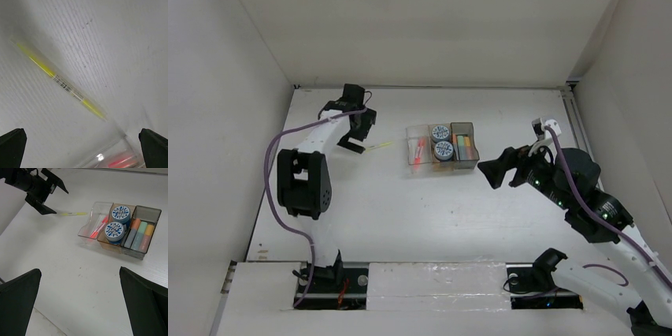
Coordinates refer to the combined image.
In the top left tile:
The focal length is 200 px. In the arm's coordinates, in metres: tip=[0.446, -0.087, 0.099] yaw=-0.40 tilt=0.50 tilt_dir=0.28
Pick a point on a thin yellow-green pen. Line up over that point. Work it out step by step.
Thin yellow-green pen: pixel (61, 81)
Where the gripper would land: (54, 86)
Error right in the image: about 0.009 m
Error up in the image: about 0.005 m
Image right, in the arm's axes = (cos(yaw), sin(yaw)) = (cos(-0.40), sin(-0.40)) = (0.921, -0.389)
Image up, in the arm's axes = (-sin(yaw), cos(yaw)) = (0.389, 0.921)
Move = error right * image right + error up * image up = 0.009 * (0.921, -0.389) + 0.005 * (0.389, 0.921) = (0.010, 0.001) m
New position = tip + move = (0.446, -0.087) + (0.010, 0.001) = (0.456, -0.086) m
Distance to move = sqrt(0.010^2 + 0.001^2) = 0.010 m
Lined up to begin with (within 0.02 m)? 0.010 < 0.02, so yes
